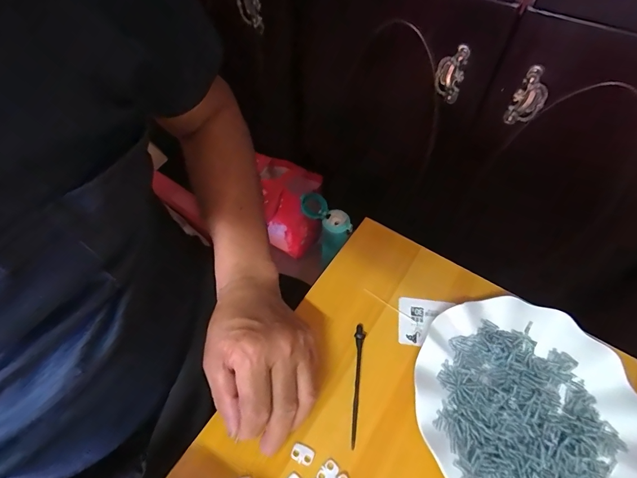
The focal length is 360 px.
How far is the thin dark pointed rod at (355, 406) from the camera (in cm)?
32.7
